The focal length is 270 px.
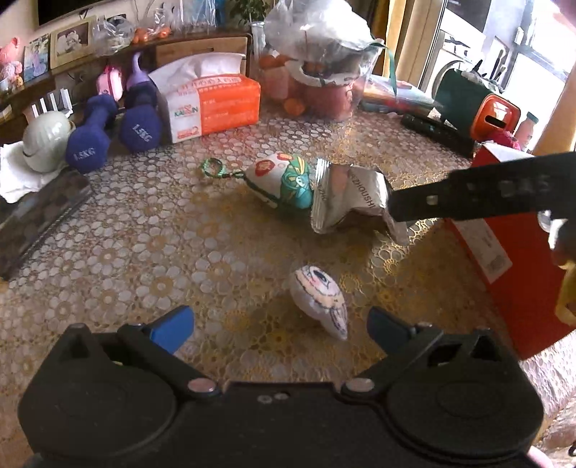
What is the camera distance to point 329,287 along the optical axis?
17.3cm

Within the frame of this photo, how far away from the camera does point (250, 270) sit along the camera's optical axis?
0.216m

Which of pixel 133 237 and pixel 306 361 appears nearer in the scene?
pixel 306 361

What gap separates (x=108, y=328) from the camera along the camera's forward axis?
0.551 ft

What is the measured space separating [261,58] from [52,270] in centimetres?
40.2

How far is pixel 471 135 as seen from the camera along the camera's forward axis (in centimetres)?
43.7

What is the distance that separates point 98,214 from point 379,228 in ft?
0.959

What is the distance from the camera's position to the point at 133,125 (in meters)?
0.271

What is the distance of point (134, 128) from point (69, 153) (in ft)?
0.302

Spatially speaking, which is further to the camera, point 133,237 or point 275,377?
point 133,237

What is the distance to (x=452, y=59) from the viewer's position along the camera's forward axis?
1.238 m

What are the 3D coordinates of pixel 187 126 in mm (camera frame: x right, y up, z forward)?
(-123, 153, 306)

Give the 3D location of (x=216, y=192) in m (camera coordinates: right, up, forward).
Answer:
(-0.068, 0.055, 0.270)

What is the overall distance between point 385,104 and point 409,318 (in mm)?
441

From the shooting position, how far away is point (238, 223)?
0.810 ft

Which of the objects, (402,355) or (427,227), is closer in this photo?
(402,355)

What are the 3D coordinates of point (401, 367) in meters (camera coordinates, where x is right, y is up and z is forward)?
(0.034, -0.035, 0.065)

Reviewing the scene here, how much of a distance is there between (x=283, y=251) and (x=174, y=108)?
22.3cm

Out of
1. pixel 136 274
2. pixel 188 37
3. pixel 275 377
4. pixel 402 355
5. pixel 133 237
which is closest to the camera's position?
pixel 402 355

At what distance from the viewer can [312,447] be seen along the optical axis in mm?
42

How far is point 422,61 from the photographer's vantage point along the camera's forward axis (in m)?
1.163

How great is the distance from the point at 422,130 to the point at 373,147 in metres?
0.167

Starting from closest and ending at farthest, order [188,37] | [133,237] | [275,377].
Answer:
1. [275,377]
2. [133,237]
3. [188,37]
